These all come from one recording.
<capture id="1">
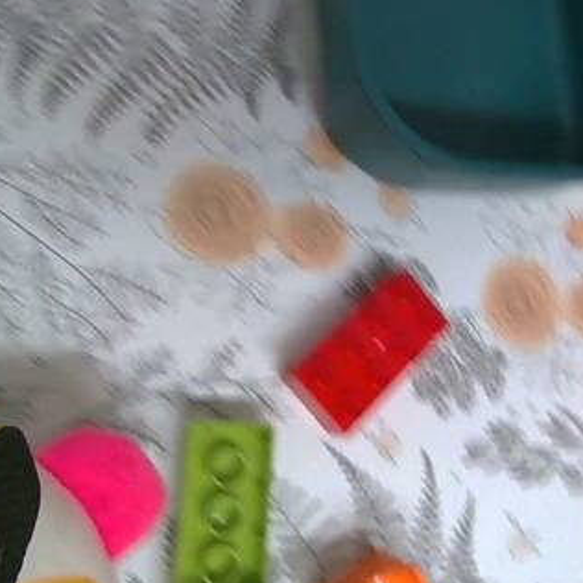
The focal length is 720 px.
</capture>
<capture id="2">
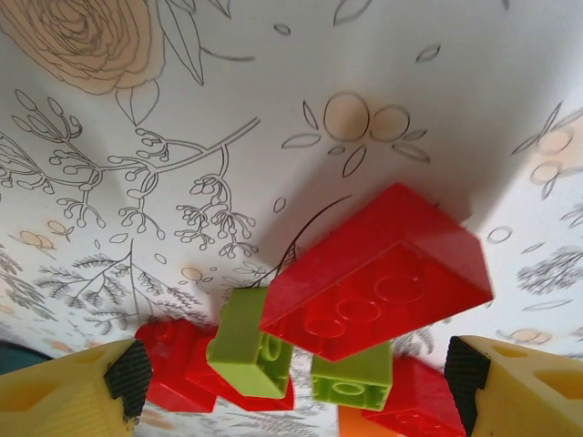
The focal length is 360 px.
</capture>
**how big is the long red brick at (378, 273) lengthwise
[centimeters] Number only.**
6.7

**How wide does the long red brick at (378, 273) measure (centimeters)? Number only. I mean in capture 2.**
3.8

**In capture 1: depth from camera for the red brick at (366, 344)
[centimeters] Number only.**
27.9

